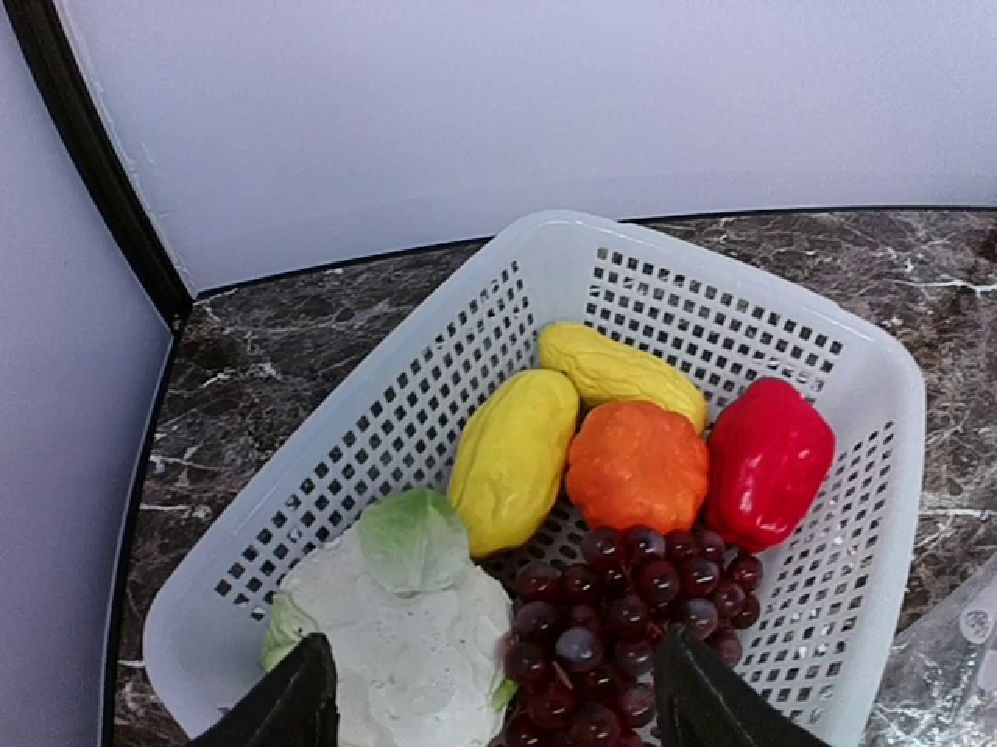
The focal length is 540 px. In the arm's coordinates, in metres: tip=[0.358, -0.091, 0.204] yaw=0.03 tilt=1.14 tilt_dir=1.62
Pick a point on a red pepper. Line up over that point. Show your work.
Red pepper: pixel (770, 439)
Spot straight below the gripper: (510, 715)
Error right in the image ≈ 0.140 m
Error up in the image ≈ 0.119 m
Image right, in the arm's axes = (cos(yaw), sin(yaw)) = (cos(0.03), sin(0.03)) = (1.000, 0.030)
Image up, in the arm's axes = (-sin(yaw), cos(yaw)) = (-0.030, 1.000)
Move = error right × image right + error up × image up = 0.140 × (1.000, 0.030) + 0.119 × (-0.030, 1.000) = (0.136, 0.123) m
Target = tip + move = (0.358, -0.091) + (0.136, 0.123) = (0.494, 0.032) m
Length of the move = √(0.136² + 0.123²) = 0.183 m
Lined up already (within 0.02 m)? 0.183 ≥ 0.02, so no
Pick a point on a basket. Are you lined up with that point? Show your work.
Basket: pixel (728, 322)
Spot straight below the gripper: (510, 715)
Error right in the image ≈ 0.137 m
Error up in the image ≈ 0.198 m
Image right, in the arm's axes = (cos(yaw), sin(yaw)) = (cos(0.03), sin(0.03)) = (1.000, 0.030)
Image up, in the arm's axes = (-sin(yaw), cos(yaw)) = (-0.030, 1.000)
Move = error right × image right + error up × image up = 0.137 × (1.000, 0.030) + 0.198 × (-0.030, 1.000) = (0.131, 0.202) m
Target = tip + move = (0.358, -0.091) + (0.131, 0.202) = (0.489, 0.111) m
Length of the move = √(0.131² + 0.202²) = 0.241 m
Lined up (within 0.02 m)? 0.241 ≥ 0.02, so no
